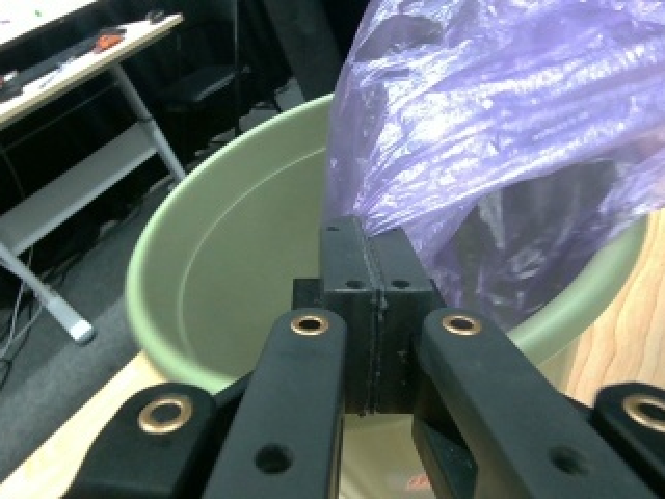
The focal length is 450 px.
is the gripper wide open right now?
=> no, its jaws are closed together.
Tell me by how much the surface at (237, 100) is farther from the camera than the surface at (352, 219). I need it in mm.
=> 1800
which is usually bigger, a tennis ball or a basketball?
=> a basketball
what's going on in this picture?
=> a black robotic gripper is holding a shiny purple plastic bag over a round green container, with a desk and dark floor in the background.
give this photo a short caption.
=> a black gripper handles a purple plastic bag at a green bin.
I'm trying to figure out if the bucket located at (225, 271) or the bag located at (547, 115) is closer to the camera. Which?
=> bag
Need depth of the surface at (437, 360) from the camera. I need it in mm.
=> 71
